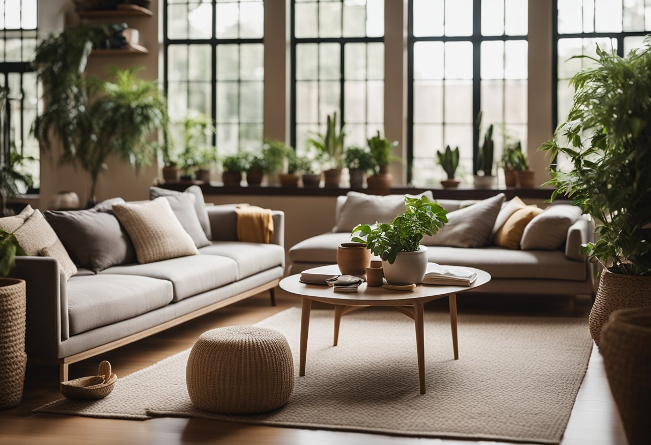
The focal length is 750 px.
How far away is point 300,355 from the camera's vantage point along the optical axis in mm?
3801

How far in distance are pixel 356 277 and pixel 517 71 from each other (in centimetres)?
418

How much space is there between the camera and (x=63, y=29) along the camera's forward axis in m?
7.54

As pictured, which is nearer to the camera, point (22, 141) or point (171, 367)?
point (171, 367)

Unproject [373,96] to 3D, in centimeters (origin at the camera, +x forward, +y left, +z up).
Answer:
(746, -48, 127)

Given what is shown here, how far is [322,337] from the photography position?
4.64 metres

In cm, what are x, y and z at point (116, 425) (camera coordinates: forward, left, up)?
(308, 86, -84)

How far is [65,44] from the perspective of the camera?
702 cm

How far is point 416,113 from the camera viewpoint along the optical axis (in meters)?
7.42

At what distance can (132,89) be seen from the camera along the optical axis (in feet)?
24.2

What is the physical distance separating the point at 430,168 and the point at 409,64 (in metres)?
1.05

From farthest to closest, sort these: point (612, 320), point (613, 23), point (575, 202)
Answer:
point (613, 23) → point (575, 202) → point (612, 320)

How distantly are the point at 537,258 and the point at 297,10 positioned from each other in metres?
3.79

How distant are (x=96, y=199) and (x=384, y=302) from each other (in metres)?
4.74

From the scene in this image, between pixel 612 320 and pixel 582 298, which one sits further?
pixel 582 298

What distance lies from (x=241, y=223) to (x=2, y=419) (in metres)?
2.92

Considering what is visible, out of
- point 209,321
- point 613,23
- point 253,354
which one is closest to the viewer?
point 253,354

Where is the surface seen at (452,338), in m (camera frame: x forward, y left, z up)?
(4.16, -0.71, -0.65)

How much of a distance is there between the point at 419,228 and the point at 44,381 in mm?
2030

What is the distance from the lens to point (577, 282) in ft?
17.0

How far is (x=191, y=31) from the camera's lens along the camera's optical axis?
25.5 feet

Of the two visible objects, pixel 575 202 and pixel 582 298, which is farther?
pixel 582 298

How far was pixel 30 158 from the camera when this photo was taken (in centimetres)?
786
